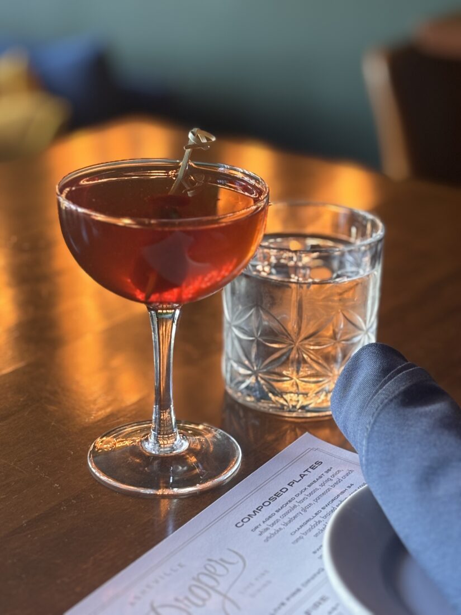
Query: Estimate which is larger: the water glass at (x=302, y=307) or the coupe glass at (x=162, y=280). Tell me briefly.
Result: Probably the coupe glass.
Query: Is the water glass at (x=302, y=307) small enough across to fit a 30 mm opening?
Result: No.
Query: How far into the scene is the water glass at (x=302, y=307), counting from the camera? Tell me briefly.
Result: 641 mm from the camera.
Query: At what distance from the camera does the coupe glass at (x=162, y=280) appear? Tell me briefly.
Result: I'd estimate 563 mm.
